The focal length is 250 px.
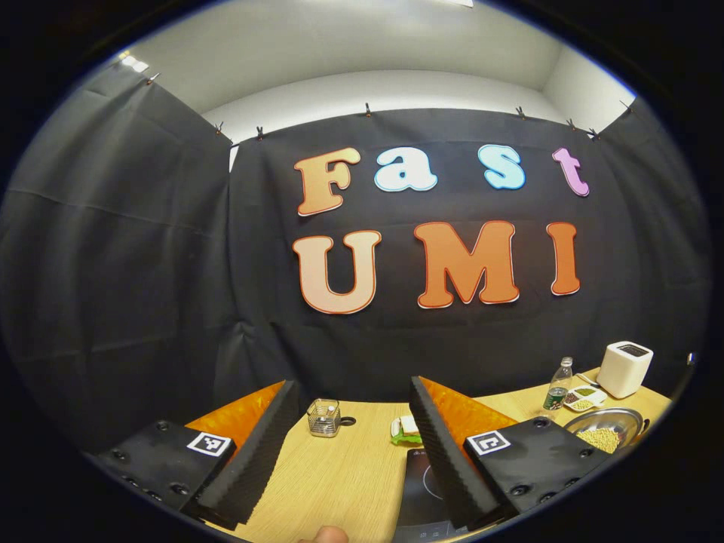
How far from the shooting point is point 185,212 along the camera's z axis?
0.645m

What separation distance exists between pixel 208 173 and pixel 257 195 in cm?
25.4

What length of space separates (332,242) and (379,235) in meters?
0.174

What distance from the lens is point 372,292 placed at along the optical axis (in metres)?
0.802

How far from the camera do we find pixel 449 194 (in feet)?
2.542

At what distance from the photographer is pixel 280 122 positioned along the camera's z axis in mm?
1081

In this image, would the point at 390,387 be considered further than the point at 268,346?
No

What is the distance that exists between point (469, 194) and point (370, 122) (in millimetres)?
589

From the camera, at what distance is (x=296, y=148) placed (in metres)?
0.964

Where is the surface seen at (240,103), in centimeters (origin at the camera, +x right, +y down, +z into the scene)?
(-95.9, -157.9, 132.4)

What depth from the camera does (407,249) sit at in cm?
78.7

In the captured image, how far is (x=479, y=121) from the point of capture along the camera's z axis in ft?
2.554

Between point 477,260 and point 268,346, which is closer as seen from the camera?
point 477,260

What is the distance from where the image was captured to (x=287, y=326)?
2.895 ft

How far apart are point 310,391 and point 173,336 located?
1.936ft

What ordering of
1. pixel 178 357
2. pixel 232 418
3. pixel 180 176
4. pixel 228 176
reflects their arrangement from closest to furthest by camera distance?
pixel 232 418 < pixel 178 357 < pixel 180 176 < pixel 228 176

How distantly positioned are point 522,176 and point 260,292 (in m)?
1.165

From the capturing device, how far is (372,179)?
855 mm

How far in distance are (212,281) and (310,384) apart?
0.592 meters

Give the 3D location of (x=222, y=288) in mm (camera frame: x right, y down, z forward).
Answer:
(-530, 72, 806)

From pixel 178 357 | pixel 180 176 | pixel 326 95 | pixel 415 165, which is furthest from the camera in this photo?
pixel 326 95

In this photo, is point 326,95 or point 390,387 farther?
point 326,95

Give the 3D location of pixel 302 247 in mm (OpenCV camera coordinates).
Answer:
(-222, -102, 884)
